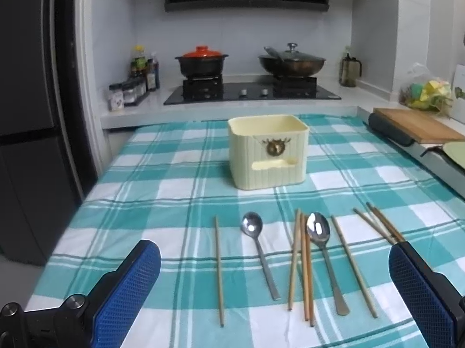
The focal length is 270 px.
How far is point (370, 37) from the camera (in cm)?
125.1
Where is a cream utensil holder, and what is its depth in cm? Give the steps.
Pixel: (266, 147)
Edge pixels: (229, 153), (306, 150)
Apparent size = √((306 - 229)² + (153 - 150)²) = 77 px
True size ≈ 15.9 cm
Distance = focal length · true size / apparent size = 270 · 15.9 / 77 = 55.8 cm
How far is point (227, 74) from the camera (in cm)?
146.4
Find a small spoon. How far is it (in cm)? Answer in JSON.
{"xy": [251, 225], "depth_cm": 45.0}
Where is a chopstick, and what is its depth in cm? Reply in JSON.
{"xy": [364, 289], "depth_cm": 33.4}
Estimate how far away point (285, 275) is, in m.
0.365
